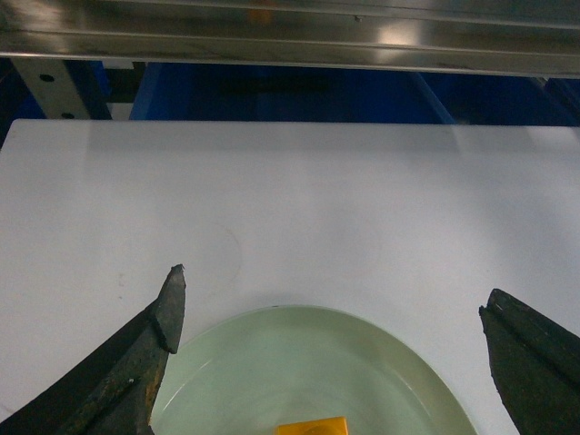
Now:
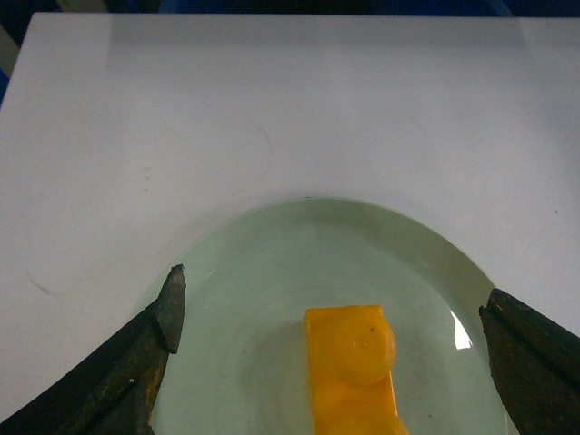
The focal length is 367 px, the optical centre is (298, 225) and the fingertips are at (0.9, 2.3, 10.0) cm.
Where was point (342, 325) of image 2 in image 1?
out of view
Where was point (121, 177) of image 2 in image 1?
[95, 284]
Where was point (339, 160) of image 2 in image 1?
[304, 262]
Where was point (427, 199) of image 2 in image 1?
[385, 299]
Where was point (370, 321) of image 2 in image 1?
out of view
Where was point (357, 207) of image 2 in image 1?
[323, 314]
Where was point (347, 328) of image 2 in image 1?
out of view
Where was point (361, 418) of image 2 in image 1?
out of view
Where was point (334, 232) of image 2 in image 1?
[301, 338]
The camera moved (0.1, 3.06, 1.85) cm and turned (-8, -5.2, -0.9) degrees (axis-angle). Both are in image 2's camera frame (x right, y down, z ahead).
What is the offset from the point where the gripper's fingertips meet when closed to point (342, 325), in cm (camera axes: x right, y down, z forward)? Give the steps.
Match in image 1: out of view, so can't triangulate
Estimated depth ≈ 12.3 cm
Right of the camera = (x - centre x) × depth / focal length = (342 - 298) × 12.3 / 367 = 1.5 cm
Down from the camera = (y - centre y) × depth / focal length = (325 - 225) × 12.3 / 367 = 3.4 cm
Offset = (right, down, depth) - fingertips = (1.5, 3.4, 12.3) - (0.9, 2.3, 10.0) = (0.6, 1.1, 2.3) cm
Between the fingers? no
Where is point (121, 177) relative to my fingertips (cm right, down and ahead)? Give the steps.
Match in image 1: (95, 284)
Lens distortion: small
Corrected for the turn = (95, 284) rotated by (8, 5.2, 0.9) degrees = (138, 228)
Disparity in y = 228 - 177 = 51 px
Pixels from centre = 228 - 225 = 3 px
Depth = (focal length × move down - pixels from centre × move ahead) / disparity = (367 × 3.06 - 3 × 1.85) / 51 = (1123.02 - 5.55) / 51 = 1117.47 / 51 = 21.9 cm
Right of the camera = (x - centre x) × depth / focal length = (121 - 298) × 21.9 / 367 = -10.6 cm
Down from the camera = (y - centre y) × depth / focal length = (177 - 225) × 21.9 / 367 = -2.9 cm
Offset = (right, down, depth) - fingertips = (-10.6, -2.9, 21.9) - (0.9, 2.3, 10.0) = (-11.5, -5.2, 11.9) cm
Between the fingers? no
